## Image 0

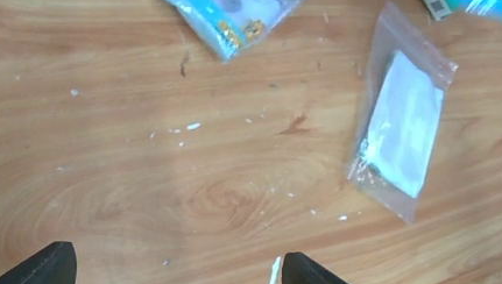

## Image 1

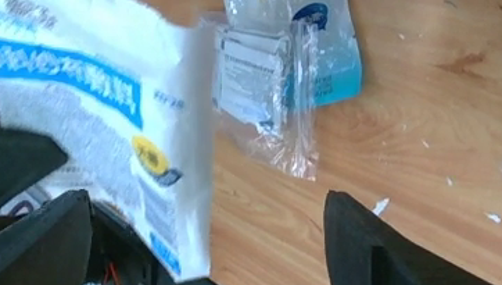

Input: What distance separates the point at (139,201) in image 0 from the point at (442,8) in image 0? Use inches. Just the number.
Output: 11.0
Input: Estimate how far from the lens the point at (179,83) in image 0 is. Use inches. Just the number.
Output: 11.3
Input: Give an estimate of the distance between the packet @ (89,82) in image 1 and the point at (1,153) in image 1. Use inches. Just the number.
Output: 2.4
